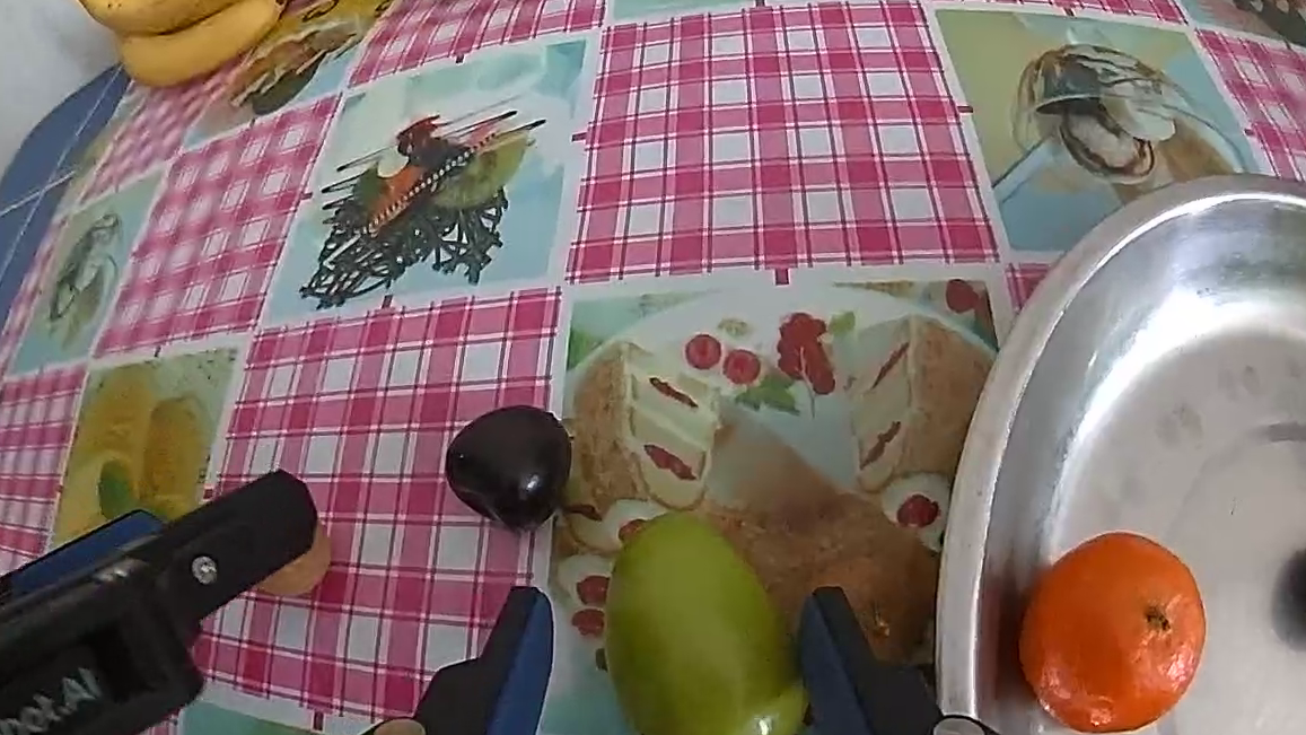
is the dark plum over 5 cm wide
No
Which sits in front relative to the camera, the green mango or the dark plum?
the green mango
How far is the silver tray from where the picture was taken, in centimetres?
About 12.7 cm.
